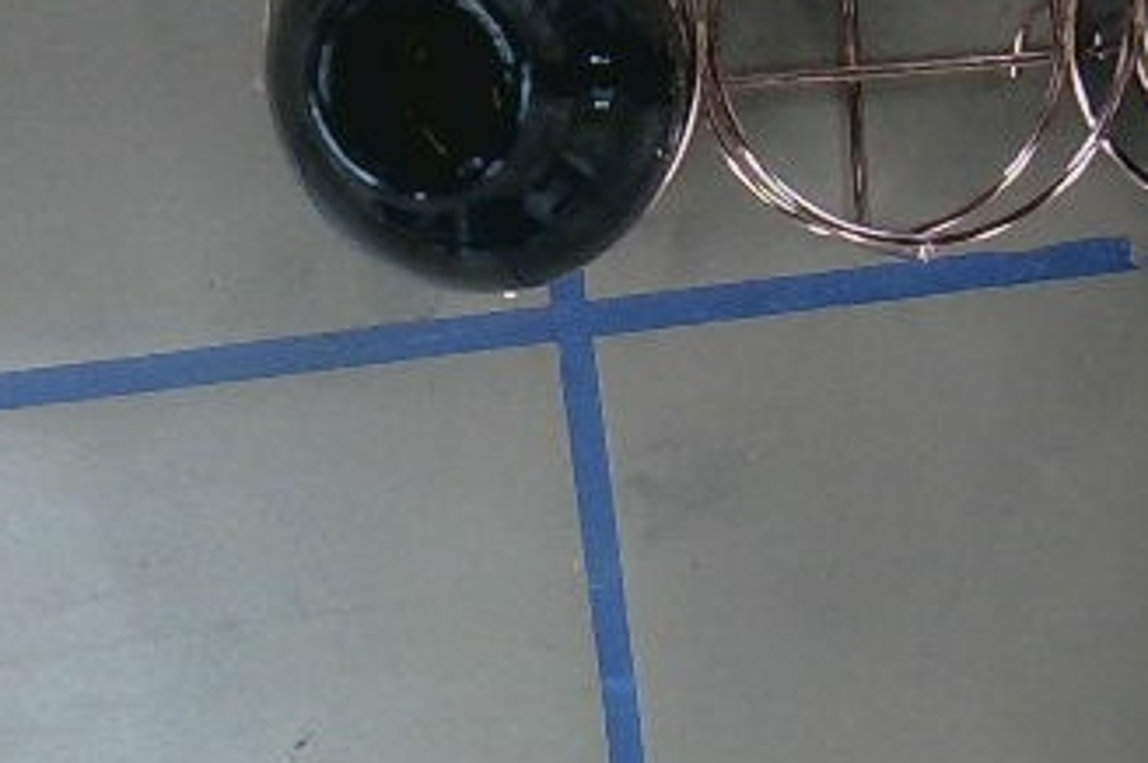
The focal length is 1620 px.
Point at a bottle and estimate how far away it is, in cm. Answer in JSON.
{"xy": [481, 43], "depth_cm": 18.2}
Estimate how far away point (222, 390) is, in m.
0.441
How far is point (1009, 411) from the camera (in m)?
0.450
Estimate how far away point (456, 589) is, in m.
0.456
